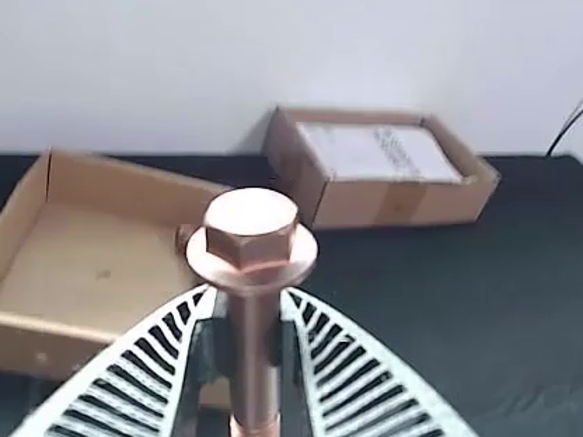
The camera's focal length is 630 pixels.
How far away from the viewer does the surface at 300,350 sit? 11.1 cm.
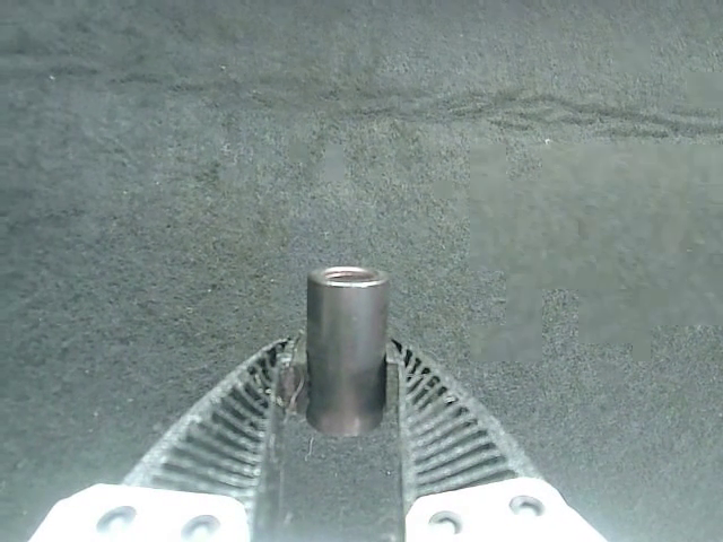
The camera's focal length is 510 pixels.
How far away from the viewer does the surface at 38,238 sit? 14.3 cm.
